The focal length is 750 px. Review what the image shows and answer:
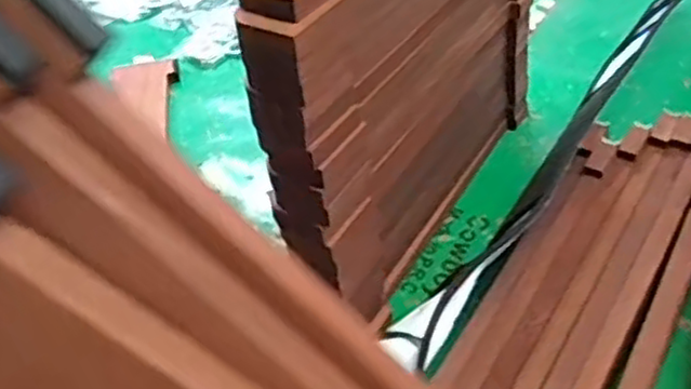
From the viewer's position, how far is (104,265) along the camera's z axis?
0.209 m

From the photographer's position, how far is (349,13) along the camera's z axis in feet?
1.406

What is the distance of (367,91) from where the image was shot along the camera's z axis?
0.470 metres

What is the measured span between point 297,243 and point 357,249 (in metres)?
0.040

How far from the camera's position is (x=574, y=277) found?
1.810 ft

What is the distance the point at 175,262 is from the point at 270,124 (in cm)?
23.8

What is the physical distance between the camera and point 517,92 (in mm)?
749

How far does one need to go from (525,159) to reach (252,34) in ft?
1.337

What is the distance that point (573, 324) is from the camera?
1.734 ft

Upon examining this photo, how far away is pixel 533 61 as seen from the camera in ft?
2.902

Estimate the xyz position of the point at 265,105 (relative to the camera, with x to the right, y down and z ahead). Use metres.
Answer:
(-0.047, -0.053, 0.434)

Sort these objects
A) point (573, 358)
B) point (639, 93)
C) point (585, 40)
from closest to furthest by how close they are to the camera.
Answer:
1. point (573, 358)
2. point (639, 93)
3. point (585, 40)

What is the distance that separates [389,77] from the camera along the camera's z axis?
19.75 inches

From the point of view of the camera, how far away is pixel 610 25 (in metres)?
0.905

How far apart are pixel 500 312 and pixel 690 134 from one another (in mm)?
233

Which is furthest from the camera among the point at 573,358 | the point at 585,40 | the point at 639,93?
the point at 585,40

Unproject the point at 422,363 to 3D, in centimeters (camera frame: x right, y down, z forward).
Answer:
(4.8, 10.4, 49.1)

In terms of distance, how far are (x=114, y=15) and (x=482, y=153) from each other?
0.605 metres

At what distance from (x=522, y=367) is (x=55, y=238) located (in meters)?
0.369

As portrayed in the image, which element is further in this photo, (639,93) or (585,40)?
(585,40)

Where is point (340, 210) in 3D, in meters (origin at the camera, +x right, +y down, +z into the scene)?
(-0.004, 0.008, 0.474)
